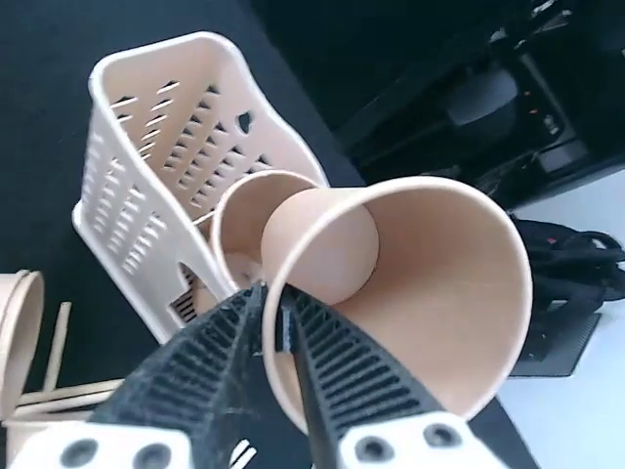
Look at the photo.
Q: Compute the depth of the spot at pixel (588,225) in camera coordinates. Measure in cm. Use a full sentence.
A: The distance from the camera to the spot at pixel (588,225) is 119.1cm.
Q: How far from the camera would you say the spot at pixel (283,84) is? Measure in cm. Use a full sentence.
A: The depth of the spot at pixel (283,84) is 42.5cm.
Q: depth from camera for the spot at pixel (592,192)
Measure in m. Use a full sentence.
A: The range from the camera to the spot at pixel (592,192) is 1.212m.
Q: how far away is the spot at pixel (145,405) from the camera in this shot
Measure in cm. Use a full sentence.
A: In camera coordinates, the spot at pixel (145,405) has a depth of 8.5cm.
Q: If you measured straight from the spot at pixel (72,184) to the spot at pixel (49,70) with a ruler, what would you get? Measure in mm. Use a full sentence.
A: The actual distance between the spot at pixel (72,184) and the spot at pixel (49,70) is close to 88mm.
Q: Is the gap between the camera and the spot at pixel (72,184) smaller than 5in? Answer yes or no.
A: No
